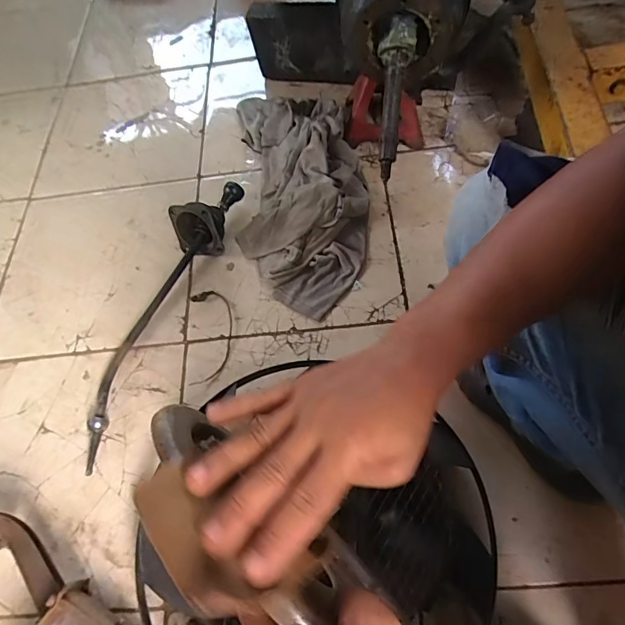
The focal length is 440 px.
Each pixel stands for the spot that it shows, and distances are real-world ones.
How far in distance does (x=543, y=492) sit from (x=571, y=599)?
0.415ft

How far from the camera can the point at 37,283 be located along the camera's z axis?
2.820 feet

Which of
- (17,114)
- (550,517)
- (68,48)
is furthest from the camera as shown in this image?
(68,48)

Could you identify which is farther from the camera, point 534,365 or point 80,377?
point 80,377

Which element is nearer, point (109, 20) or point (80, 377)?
point (80, 377)

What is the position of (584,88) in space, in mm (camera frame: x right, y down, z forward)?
(436, -359, 700)

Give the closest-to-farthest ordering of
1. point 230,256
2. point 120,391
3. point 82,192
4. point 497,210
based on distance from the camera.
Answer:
point 497,210, point 120,391, point 230,256, point 82,192

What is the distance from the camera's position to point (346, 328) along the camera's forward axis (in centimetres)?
77.2

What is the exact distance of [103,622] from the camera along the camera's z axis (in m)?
0.555

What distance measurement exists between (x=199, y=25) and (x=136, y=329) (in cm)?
87.2

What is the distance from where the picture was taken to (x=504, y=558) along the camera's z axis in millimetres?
589

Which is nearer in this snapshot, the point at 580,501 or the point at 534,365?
the point at 534,365

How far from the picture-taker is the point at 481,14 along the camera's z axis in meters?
1.043

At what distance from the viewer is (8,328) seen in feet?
2.695

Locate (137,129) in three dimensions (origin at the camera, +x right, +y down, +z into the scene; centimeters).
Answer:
(-41.0, -42.8, 102.5)

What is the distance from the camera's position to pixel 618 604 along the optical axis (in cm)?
54.3

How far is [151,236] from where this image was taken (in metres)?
0.886

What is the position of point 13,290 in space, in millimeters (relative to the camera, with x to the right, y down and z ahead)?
(-585, -42, 854)

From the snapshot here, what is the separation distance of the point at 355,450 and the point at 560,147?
0.679 m

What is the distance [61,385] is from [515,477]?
29.64 inches

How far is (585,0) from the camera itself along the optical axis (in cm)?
92.0

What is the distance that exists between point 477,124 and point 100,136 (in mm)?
855

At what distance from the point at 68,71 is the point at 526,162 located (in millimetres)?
1271
